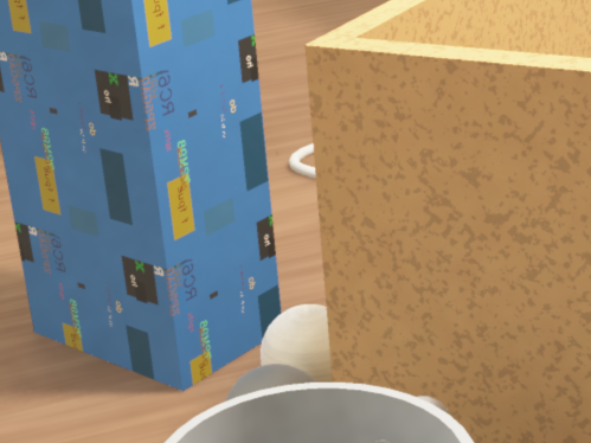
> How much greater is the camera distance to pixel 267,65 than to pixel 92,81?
around 454 mm
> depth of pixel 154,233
around 538 mm
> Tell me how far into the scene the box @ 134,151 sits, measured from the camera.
around 528 mm
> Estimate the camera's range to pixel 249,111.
around 560 mm
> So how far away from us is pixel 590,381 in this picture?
around 399 mm
